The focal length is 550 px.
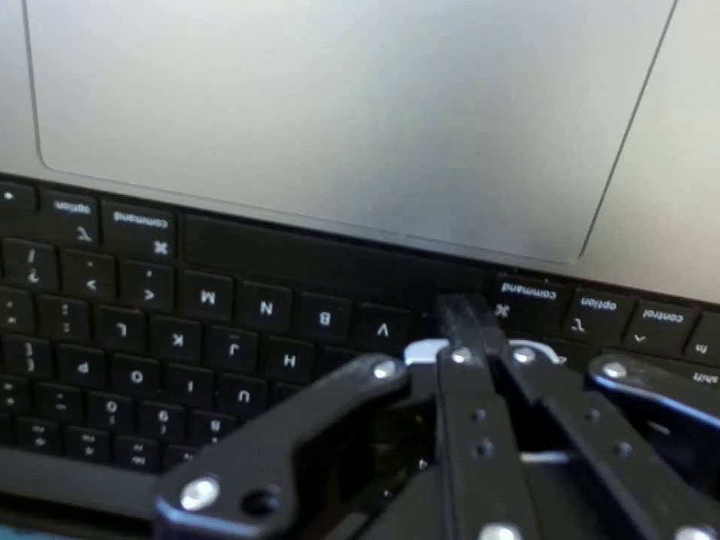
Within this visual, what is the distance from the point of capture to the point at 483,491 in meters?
0.077

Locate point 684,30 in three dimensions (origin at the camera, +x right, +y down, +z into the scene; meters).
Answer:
(0.078, -0.058, 0.133)

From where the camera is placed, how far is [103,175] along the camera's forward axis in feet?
0.531

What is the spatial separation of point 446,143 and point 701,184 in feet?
0.228

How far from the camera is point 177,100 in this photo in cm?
15.1

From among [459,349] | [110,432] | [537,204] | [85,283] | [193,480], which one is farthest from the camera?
[110,432]

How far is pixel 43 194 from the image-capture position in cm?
16.6

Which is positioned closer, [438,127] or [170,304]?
[438,127]

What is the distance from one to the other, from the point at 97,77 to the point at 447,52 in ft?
0.308

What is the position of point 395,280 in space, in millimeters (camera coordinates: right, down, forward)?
(11, 3, 169)

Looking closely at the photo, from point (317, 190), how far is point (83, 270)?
3.22 inches

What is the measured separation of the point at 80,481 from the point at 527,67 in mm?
220

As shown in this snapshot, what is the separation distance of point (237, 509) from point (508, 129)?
11.3 cm

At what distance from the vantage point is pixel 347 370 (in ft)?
0.397

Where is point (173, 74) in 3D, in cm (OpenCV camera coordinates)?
(-5.0, -5.2, 14.7)

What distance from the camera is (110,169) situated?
0.528 feet

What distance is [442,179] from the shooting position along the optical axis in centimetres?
15.4

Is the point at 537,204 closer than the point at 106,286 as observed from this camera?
Yes

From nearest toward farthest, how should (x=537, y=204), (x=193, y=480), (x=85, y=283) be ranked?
(x=193, y=480) < (x=537, y=204) < (x=85, y=283)

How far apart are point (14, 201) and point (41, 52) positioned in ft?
0.153

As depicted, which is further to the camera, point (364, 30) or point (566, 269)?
point (566, 269)

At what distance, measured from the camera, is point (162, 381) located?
0.195m

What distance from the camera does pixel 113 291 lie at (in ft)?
0.586
